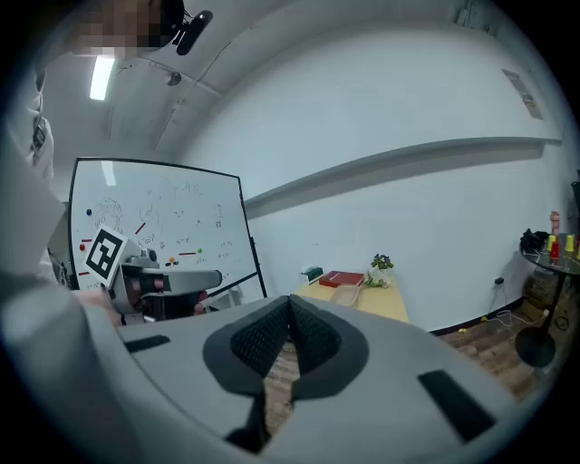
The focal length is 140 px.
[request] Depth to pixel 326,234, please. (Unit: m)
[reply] Approximately 1.003 m.
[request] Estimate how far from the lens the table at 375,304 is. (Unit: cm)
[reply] I'd say 50.9 cm.
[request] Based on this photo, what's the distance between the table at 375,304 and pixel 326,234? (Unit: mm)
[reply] Just about 591 mm.
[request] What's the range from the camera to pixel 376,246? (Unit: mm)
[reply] Its depth is about 838 mm.
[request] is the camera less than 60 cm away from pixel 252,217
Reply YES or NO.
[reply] NO
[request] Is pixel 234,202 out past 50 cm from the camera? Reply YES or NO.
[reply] YES
